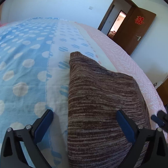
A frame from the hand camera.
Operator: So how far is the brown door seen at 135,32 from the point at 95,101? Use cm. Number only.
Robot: 251.1
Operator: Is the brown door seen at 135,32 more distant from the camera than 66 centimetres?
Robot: Yes.
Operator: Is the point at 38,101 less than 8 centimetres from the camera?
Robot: No.
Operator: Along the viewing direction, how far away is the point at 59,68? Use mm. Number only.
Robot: 170
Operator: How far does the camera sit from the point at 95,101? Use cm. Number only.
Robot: 10.0
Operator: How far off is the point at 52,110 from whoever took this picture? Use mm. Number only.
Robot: 108
